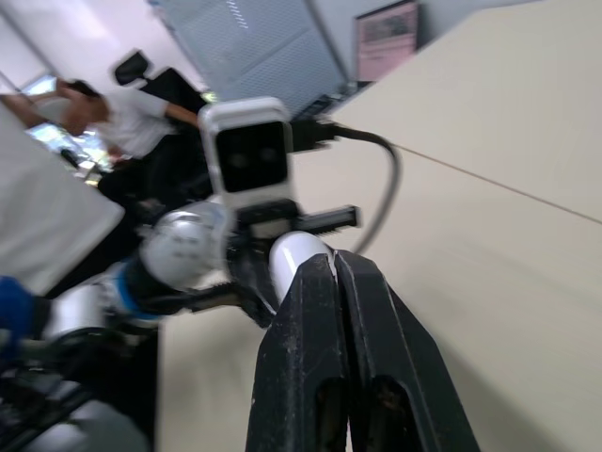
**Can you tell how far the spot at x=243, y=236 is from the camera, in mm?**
199 millimetres

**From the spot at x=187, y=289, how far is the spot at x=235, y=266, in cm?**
12.8 centimetres

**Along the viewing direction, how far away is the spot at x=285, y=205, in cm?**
20.8 centimetres

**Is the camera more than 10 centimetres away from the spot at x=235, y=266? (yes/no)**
yes

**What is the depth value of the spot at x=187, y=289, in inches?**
12.1 inches

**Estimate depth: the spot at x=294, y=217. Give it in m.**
0.201 metres

